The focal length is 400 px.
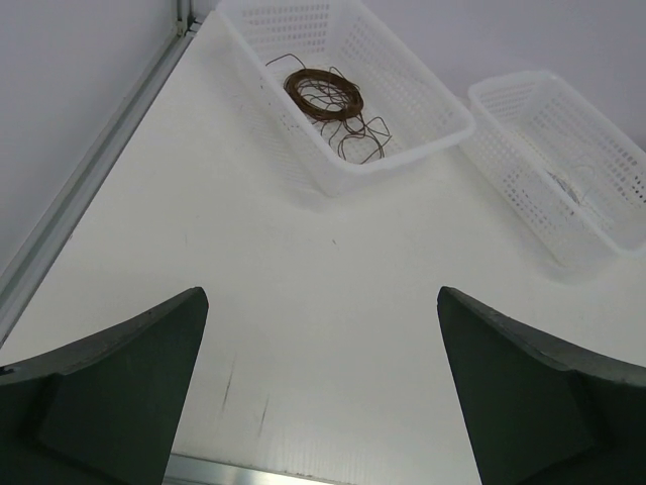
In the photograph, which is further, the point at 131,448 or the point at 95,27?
the point at 95,27

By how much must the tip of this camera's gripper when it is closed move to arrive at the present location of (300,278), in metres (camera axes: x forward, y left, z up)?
(0.336, 0.011, -0.016)

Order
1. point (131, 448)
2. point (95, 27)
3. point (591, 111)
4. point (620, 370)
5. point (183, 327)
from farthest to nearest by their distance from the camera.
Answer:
point (591, 111), point (95, 27), point (183, 327), point (131, 448), point (620, 370)

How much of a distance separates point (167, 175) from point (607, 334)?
659mm

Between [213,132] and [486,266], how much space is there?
17.45 inches

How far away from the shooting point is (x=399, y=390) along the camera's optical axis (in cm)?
44.2

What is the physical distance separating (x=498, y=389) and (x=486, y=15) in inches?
29.45

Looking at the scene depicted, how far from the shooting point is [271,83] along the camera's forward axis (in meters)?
0.498

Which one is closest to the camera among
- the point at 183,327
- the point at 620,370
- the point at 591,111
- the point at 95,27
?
the point at 620,370

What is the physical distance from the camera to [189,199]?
0.509 metres

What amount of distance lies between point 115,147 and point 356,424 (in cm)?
47.5

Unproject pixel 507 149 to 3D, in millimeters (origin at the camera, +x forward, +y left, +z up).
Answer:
(576, -295, 153)

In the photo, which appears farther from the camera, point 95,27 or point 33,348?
point 95,27

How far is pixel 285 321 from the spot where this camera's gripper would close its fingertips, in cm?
31.2

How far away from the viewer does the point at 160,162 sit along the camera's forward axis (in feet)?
1.739

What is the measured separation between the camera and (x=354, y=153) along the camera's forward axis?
2.014 ft

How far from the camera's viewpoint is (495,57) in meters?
0.705

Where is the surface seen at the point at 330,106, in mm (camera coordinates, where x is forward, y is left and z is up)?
(656, -34, 242)

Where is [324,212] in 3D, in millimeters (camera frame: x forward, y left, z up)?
(547, -19, 54)

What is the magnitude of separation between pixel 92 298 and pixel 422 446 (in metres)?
0.386

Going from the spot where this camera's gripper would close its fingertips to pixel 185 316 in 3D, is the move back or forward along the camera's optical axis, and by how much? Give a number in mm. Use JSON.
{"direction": "back", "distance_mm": 23}

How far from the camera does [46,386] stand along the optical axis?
6.6 centimetres

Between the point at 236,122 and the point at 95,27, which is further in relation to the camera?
the point at 236,122

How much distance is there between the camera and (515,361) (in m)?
0.087

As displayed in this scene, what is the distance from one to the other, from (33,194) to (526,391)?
1.789ft

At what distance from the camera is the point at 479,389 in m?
0.108

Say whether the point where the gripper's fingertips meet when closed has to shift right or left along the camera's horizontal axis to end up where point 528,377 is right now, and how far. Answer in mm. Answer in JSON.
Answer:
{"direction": "right", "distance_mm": 48}
